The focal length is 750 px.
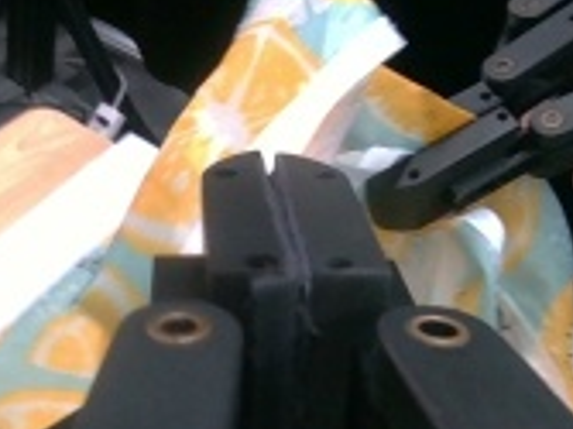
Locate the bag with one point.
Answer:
[296, 97]

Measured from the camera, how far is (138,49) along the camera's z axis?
1671mm

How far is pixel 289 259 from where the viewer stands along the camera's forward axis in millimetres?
94

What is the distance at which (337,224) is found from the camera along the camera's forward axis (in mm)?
105

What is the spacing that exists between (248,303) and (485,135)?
149mm

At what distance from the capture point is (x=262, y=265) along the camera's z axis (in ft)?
0.303

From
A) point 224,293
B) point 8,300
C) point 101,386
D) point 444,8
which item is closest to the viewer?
point 101,386

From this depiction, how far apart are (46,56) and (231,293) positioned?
5.536ft

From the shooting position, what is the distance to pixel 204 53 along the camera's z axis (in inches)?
62.87

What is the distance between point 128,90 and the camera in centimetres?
169.7

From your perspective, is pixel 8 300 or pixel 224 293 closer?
pixel 224 293

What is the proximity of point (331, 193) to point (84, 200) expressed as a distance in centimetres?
51.0

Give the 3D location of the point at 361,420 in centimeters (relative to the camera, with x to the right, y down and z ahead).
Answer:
(0.9, 2.5, 8.9)

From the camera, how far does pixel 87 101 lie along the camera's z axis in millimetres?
1716

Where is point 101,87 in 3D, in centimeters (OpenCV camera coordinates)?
(-41.4, -28.0, 165.5)

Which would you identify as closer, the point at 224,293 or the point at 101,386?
the point at 101,386

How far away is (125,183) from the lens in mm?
626

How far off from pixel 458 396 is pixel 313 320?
0.024m
